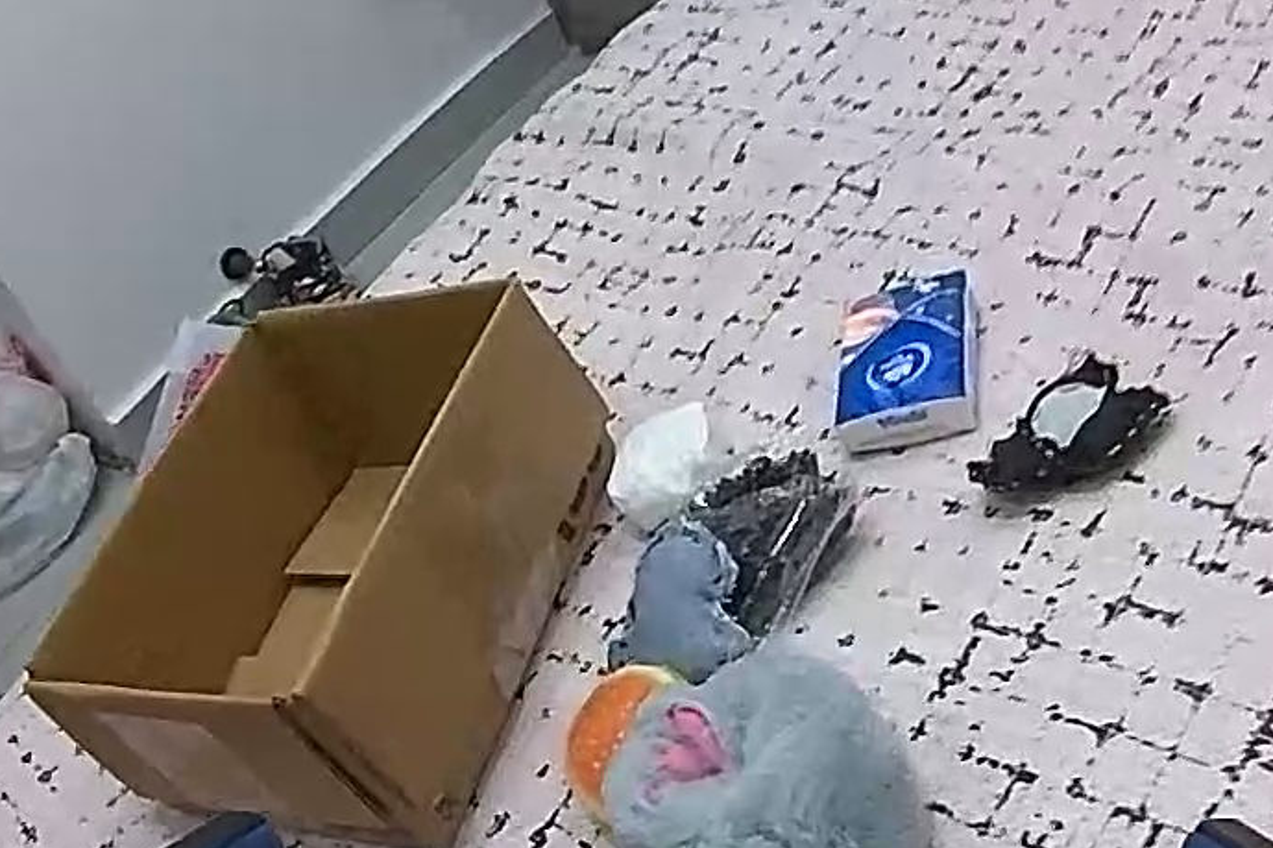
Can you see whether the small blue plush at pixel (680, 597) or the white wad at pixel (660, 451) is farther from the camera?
the white wad
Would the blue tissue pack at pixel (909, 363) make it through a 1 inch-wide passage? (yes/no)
no
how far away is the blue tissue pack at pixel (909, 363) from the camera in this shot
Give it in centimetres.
about 50.4 centimetres
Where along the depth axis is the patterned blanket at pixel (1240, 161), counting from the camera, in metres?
about 0.549 metres
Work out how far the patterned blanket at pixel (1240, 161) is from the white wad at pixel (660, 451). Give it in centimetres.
about 27.6 centimetres
